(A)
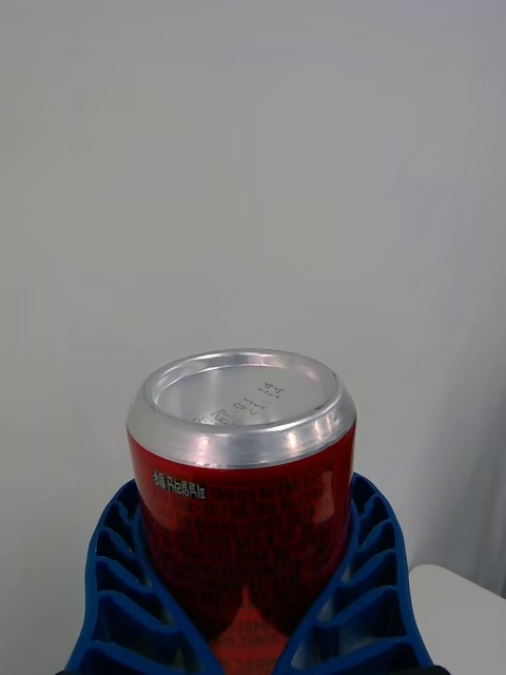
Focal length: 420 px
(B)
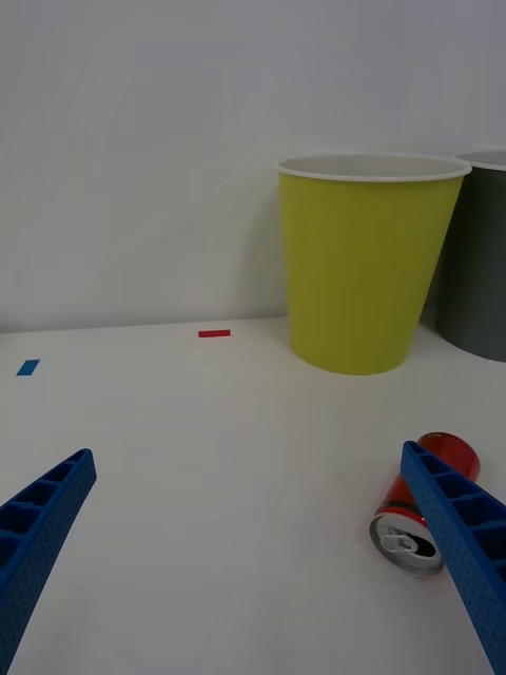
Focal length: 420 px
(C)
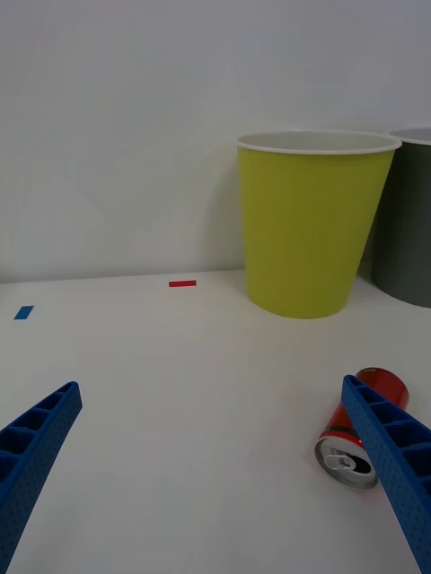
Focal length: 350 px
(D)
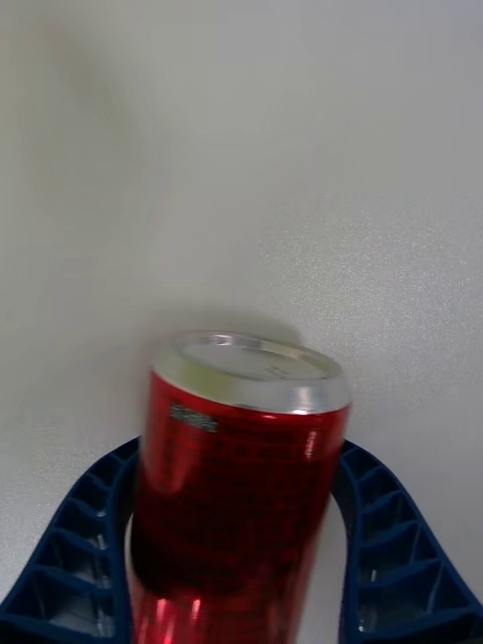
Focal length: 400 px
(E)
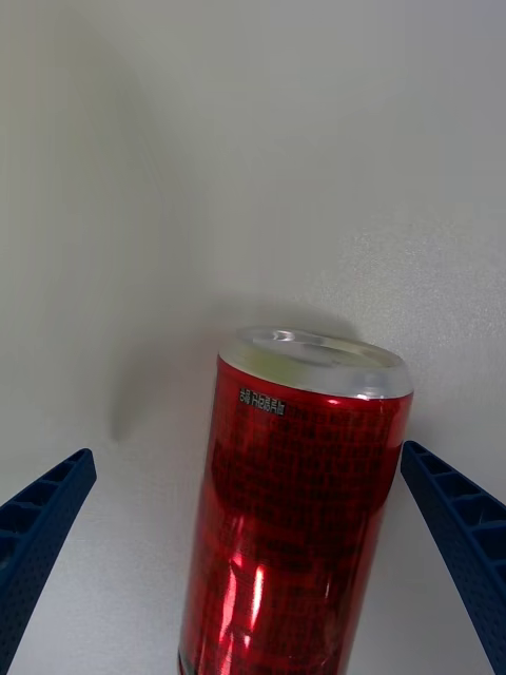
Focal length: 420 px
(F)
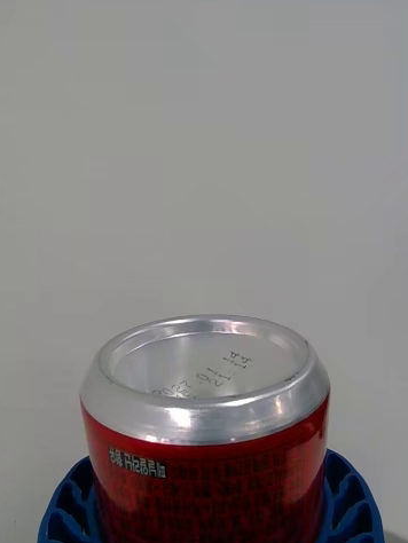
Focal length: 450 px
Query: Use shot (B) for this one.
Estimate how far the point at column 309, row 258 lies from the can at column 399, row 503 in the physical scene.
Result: About 260 mm apart.
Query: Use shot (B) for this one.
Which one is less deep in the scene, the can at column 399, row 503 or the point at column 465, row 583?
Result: The point at column 465, row 583, by the look of it.
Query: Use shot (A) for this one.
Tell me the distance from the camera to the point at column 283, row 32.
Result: Around 252 mm.
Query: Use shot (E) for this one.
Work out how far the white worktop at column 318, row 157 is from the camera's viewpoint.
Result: Its depth is about 128 mm.
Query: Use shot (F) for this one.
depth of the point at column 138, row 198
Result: It's roughly 240 mm from the lens.
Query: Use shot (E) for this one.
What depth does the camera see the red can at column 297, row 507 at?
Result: Looks like 95 mm.
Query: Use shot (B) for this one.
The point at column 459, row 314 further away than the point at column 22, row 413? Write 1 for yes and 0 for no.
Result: 1
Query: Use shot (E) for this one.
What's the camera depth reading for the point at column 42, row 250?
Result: Looks like 139 mm.
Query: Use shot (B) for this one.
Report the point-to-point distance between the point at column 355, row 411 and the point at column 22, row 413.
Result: Roughly 363 mm.
